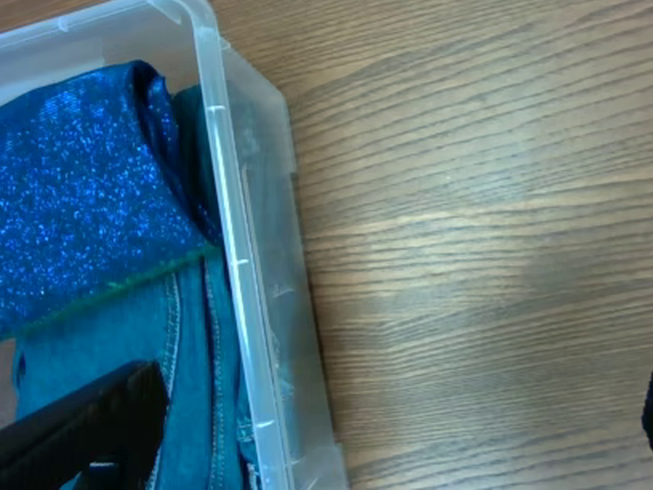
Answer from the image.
> What lateral offset separates the container at (151, 26) from the gripper's fingertips? Give it in m. Answer in a sentence.
The sideways correction needed to align the end effector with the container at (151, 26) is 0.150 m to the left.
> What lateral offset separates the blue garment at (48, 212) from the gripper's fingertips? Give it in m. Answer in a sentence.
The sideways correction needed to align the end effector with the blue garment at (48, 212) is 0.205 m to the left.
> Would the hand remain short of the container at (151, 26) following a 0.2 m forward move along its axis? (yes/no)
yes
> Which direction, up or down in its own view, must the hand go to point right at the container at (151, 26)? Answer in a sentence.
To be aimed dead at the container at (151, 26), I should move in my camera view up.
